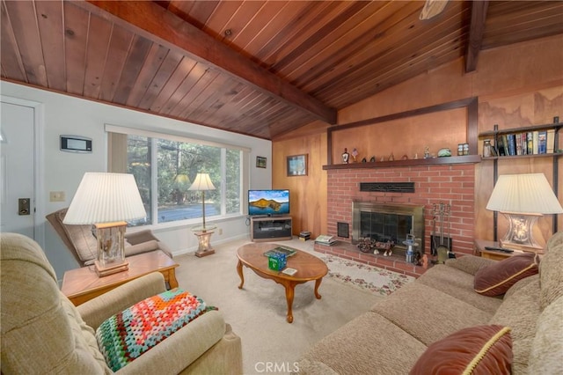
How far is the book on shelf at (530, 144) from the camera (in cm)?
222.9
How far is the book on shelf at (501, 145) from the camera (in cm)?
240.1
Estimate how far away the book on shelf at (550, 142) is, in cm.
215.0
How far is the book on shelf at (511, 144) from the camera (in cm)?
231.8
